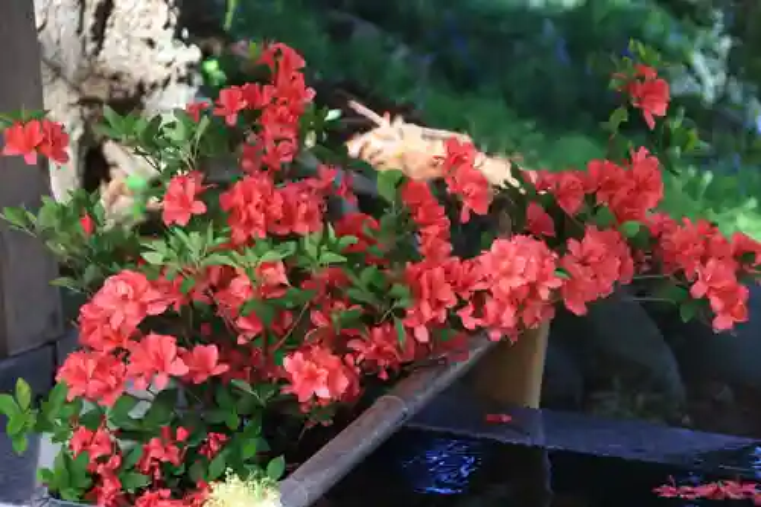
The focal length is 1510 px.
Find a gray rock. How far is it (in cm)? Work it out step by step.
Location: (623, 346)
Edges: (560, 314), (684, 387)
Span in the image = sqrt((684 - 560)**2 + (387 - 314)**2) = 144 px
True span ~ 38.4 cm
Depth = focal length * true span / span in the image = 1510 * 38.4 / 144 = 402.7 cm
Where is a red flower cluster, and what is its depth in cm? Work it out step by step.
Location: (609, 186)
Edges: (536, 188), (662, 184)
Span in the image = sqrt((662 - 536)**2 + (188 - 184)**2) = 126 px
True span ~ 22.5 cm
Depth = focal length * true span / span in the image = 1510 * 22.5 / 126 = 269.6 cm
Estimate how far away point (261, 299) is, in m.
2.248
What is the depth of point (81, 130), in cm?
389.7
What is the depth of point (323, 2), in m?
4.970
